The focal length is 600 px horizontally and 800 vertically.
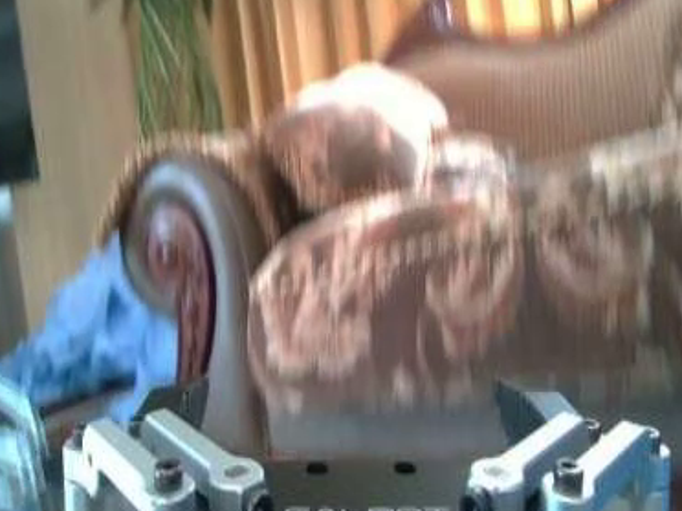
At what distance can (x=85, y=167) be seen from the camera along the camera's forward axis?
8.279ft

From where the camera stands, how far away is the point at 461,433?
0.910 metres

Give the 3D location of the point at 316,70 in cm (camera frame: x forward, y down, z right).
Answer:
(271.0, -64.2, -11.7)

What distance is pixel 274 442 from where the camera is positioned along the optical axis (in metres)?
1.079

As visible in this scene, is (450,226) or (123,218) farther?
(123,218)

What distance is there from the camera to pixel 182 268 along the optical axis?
1.099 meters

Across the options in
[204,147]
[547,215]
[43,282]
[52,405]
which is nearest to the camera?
[547,215]

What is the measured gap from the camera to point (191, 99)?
7.506 feet

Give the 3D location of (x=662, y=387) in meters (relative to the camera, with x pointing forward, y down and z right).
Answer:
(0.709, 0.113, 0.369)

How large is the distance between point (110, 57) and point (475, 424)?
91.93 inches

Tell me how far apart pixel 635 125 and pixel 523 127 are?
264 millimetres

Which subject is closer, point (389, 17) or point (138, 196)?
point (138, 196)

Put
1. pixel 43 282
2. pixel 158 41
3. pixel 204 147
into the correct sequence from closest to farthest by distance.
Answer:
pixel 204 147 → pixel 158 41 → pixel 43 282

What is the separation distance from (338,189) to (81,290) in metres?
0.872

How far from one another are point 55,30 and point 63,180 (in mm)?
494

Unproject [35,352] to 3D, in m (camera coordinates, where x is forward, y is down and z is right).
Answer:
(1.571, 0.195, -0.818)

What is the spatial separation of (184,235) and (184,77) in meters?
1.287

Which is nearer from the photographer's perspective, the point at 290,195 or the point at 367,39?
the point at 290,195

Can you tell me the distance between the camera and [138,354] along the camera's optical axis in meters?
1.525

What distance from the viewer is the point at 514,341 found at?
2.570 ft

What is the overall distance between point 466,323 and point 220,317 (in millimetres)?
472

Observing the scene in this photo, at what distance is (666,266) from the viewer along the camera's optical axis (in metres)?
0.704

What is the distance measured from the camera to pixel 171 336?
1.510 metres
